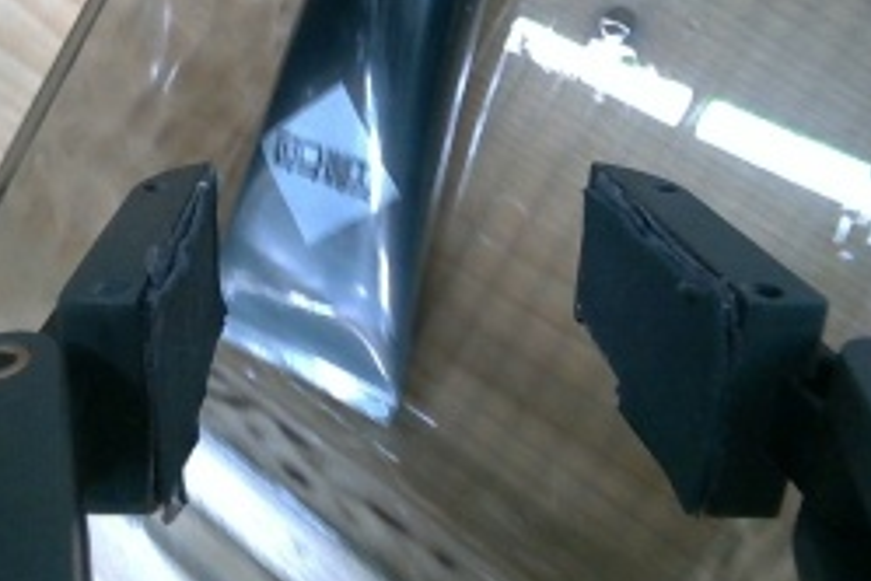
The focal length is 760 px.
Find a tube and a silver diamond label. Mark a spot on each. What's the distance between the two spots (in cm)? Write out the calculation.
Tube: at (327, 236), depth ~ 17.7 cm
Silver diamond label: at (323, 152), depth ~ 17.6 cm
Difference across the image ~ 1.9 cm
Depth difference = 17.7 - 17.6 = 0.1 cm
Distance = sqrt(difference across the image**2 + depth difference**2) = sqrt(1.9**2 + 0.1**2) = 1.9 cm
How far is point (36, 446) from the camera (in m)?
0.06
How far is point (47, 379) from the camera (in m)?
0.07
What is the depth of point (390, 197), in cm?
17.2
